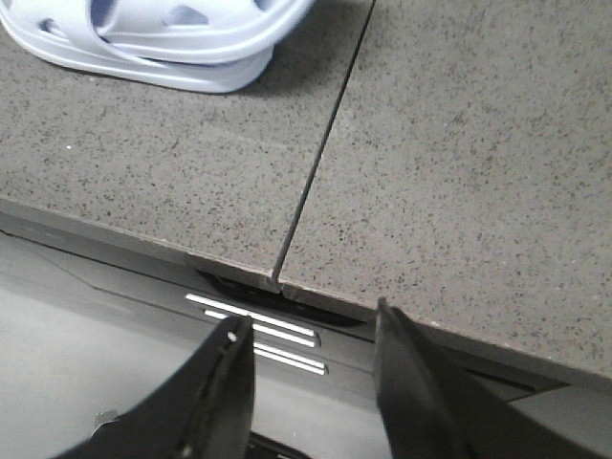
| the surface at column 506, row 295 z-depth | 0.273 m. |
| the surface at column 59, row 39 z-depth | 0.352 m. |
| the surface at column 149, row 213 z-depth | 0.315 m. |
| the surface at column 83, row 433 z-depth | 1.024 m. |
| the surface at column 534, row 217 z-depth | 0.292 m. |
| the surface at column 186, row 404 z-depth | 0.075 m. |
